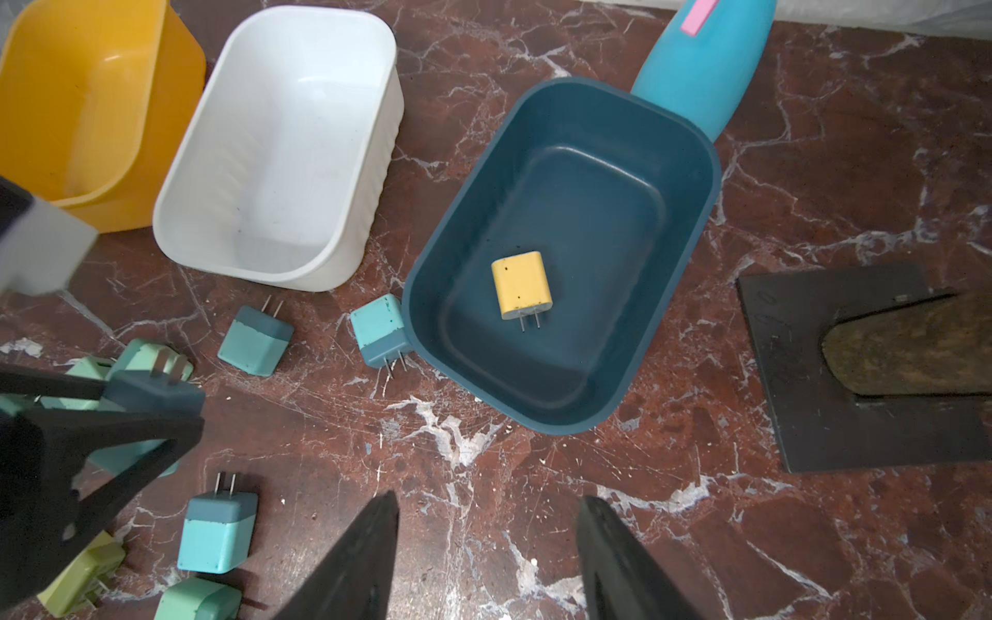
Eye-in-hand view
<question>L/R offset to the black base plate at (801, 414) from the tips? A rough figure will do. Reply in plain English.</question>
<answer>Measured sideways from the fingers, the position of the black base plate at (801, 414) is 24 cm right.</answer>
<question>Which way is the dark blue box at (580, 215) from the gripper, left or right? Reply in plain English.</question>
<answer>In the photo, the dark blue box at (580, 215) is found to the right of the gripper.</answer>
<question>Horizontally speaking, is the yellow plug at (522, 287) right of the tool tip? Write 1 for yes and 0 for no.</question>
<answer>1</answer>
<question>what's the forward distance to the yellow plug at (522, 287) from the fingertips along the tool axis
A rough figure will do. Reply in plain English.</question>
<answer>The approach-axis offset between the TCP and the yellow plug at (522, 287) is 20 cm.</answer>
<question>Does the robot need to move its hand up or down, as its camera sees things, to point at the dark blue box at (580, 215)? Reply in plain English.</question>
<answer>Aiming the end effector at the dark blue box at (580, 215) requires, in the camera image, a move up.</answer>
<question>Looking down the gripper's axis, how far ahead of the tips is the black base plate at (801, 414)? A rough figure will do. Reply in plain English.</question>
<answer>Along where the gripper points, the separation between its tips and the black base plate at (801, 414) is 15 cm.</answer>
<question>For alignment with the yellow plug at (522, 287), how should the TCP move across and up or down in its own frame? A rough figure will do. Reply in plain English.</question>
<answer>The sideways and vertical offset from the gripper's axis to the yellow plug at (522, 287) is 3 cm right and 2 cm down.</answer>
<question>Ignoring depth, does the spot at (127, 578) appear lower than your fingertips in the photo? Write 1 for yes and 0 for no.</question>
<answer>1.</answer>
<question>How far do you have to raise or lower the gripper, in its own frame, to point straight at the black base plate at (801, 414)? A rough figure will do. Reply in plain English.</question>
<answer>The gripper's vertical error to the black base plate at (801, 414), expressed in its own frame, is 10 cm down.</answer>
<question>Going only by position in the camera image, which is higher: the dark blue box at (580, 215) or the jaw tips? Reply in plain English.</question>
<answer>In the camera image, the dark blue box at (580, 215) appears higher than the jaw tips.</answer>
